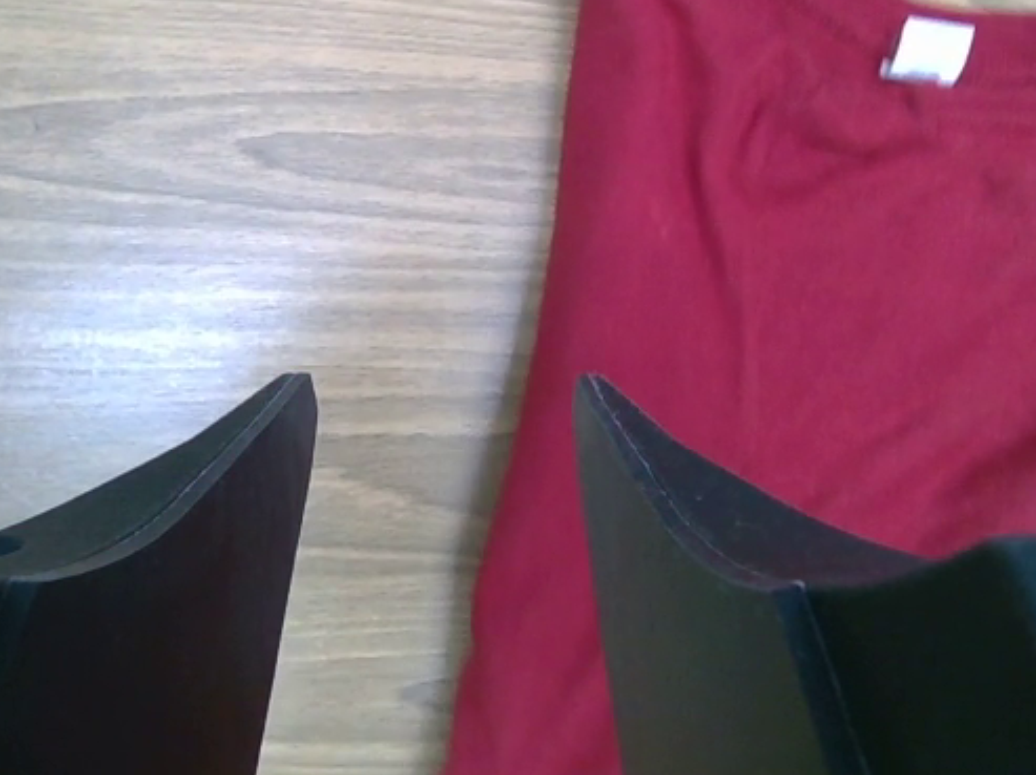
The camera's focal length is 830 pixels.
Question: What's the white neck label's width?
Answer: About 1.0 in, judging by the image.

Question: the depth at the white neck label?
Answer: Looks like 11.1 in.

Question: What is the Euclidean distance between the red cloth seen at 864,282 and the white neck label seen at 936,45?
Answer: I get 3.4 in.

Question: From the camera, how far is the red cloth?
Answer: 11.0 in.

